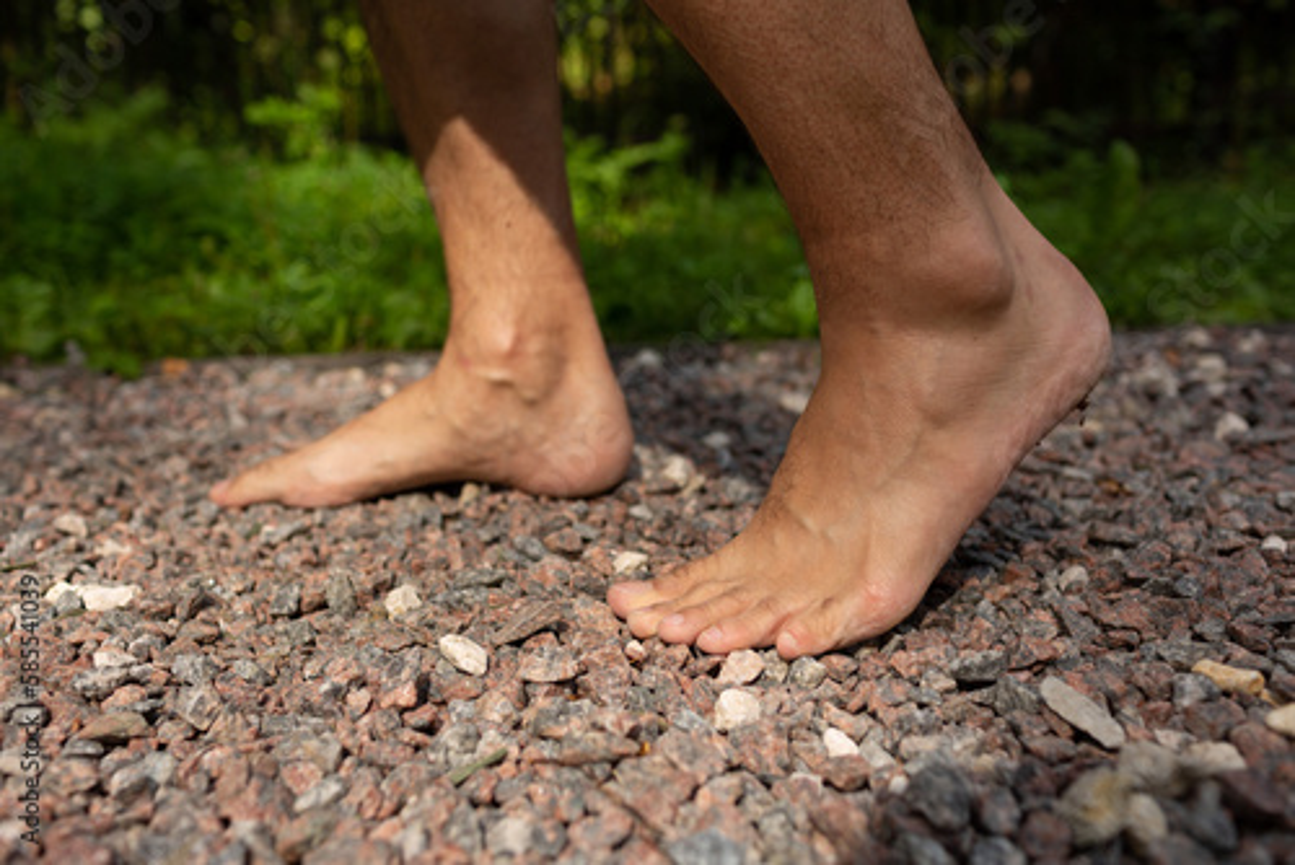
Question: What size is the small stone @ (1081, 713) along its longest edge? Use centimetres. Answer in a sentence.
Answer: It's about 4.3 centimetres long.

